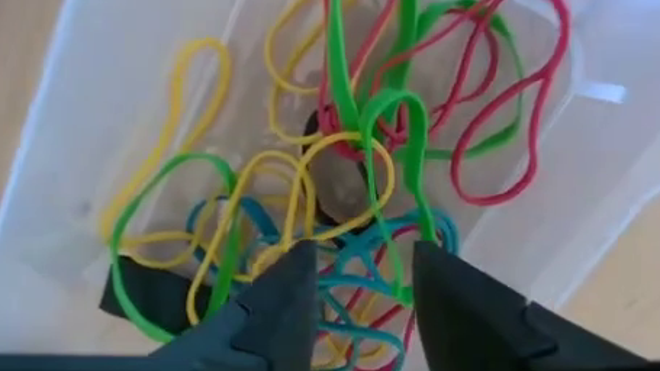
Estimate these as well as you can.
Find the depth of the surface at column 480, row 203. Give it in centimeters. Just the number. 17.6
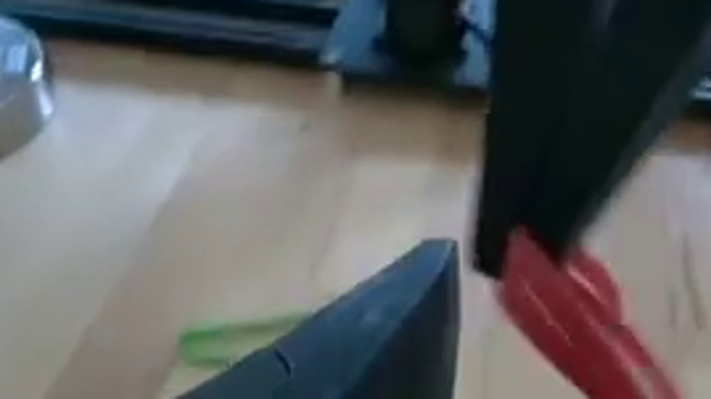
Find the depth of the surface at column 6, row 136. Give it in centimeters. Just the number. 53.9
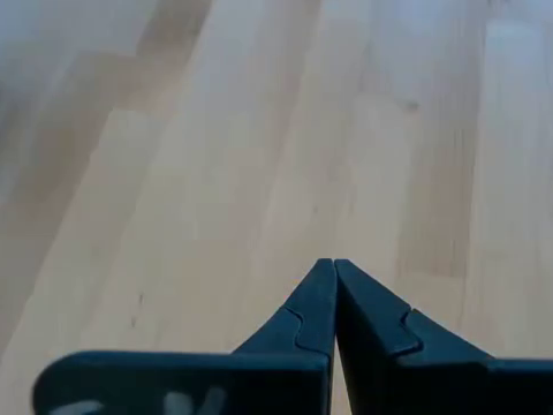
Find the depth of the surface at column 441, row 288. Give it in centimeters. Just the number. 24.3
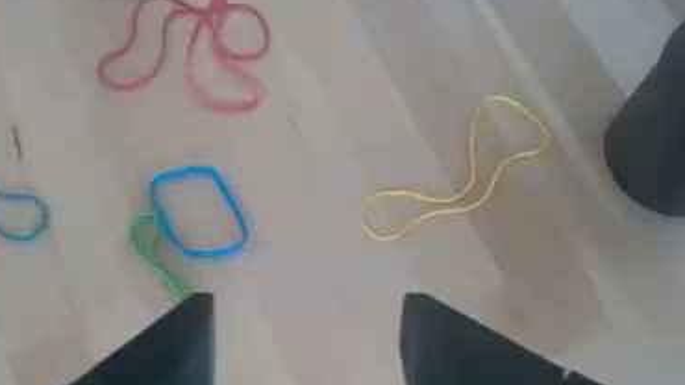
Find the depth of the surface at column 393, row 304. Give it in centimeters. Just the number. 35.8
